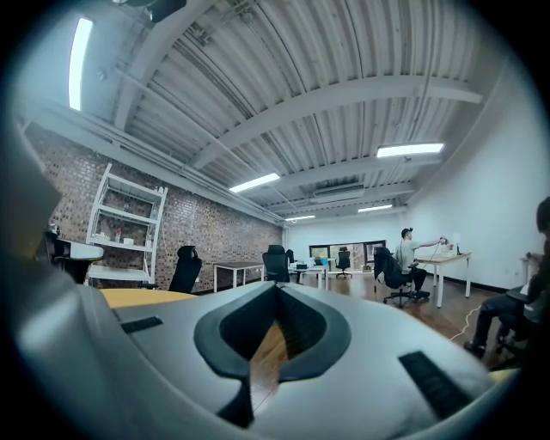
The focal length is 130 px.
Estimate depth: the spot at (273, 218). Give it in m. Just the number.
5.58
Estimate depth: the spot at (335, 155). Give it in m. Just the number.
2.39
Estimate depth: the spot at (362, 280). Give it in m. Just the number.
3.49
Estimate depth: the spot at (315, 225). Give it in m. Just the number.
5.12
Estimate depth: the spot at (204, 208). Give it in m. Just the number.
2.96
